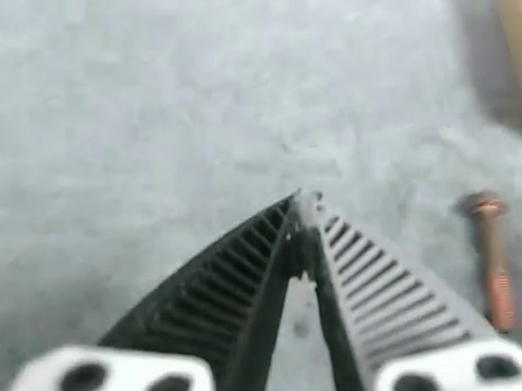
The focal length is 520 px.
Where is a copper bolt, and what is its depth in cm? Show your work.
Location: (485, 205)
Edges: (485, 192), (509, 330)
Apparent size = √((509 − 485)² + (330 − 192)²) = 140 px
Physical size ≈ 7.6 cm
Distance = focal length × physical size / apparent size = 520 × 7.6 / 140 = 28.2 cm
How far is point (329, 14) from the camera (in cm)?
41.0
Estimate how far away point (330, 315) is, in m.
0.098
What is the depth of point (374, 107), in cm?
34.6
